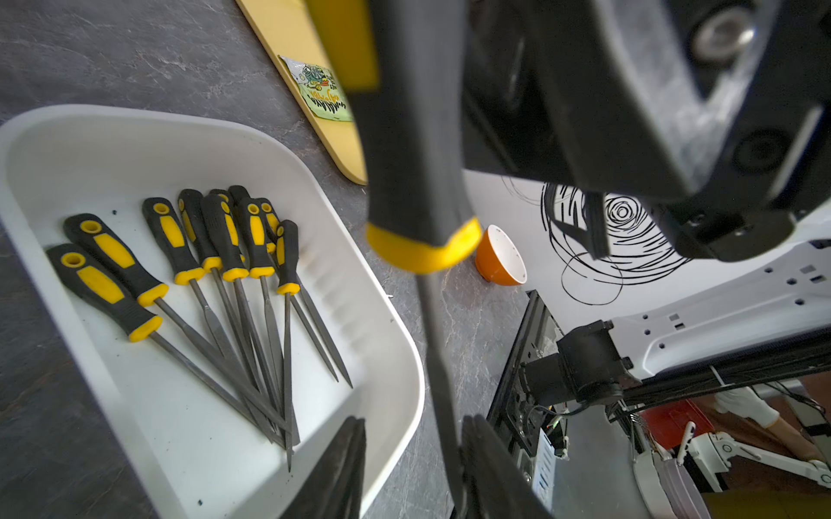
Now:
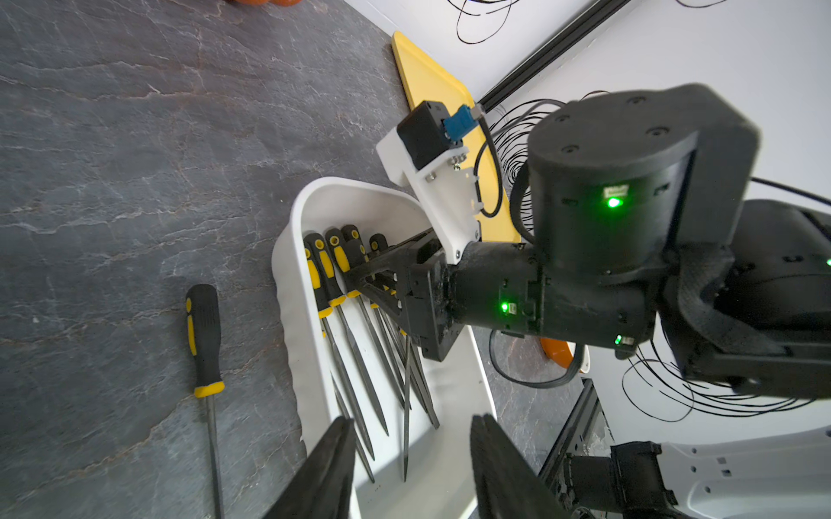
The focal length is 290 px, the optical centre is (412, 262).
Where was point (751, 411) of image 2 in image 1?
[667, 269]
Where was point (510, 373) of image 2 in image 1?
[447, 306]
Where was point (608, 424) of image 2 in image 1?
[557, 324]
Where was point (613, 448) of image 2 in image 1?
[561, 341]
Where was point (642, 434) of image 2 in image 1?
[585, 321]
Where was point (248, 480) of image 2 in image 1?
out of view
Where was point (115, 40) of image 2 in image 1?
out of view
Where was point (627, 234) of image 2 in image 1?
moved
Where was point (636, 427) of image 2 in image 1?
[580, 317]
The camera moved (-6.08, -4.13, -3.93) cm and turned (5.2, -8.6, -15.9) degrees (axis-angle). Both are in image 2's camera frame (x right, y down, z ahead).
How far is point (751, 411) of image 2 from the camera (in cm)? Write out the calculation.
Same point in image 1: (667, 269)
Lens distortion: small, but non-square pixels can throw off triangulation
Depth ≈ 54.5 cm
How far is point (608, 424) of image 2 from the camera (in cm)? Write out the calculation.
Same point in image 1: (557, 324)
Lens distortion: small, but non-square pixels can throw off triangulation
Depth ≈ 68.5 cm
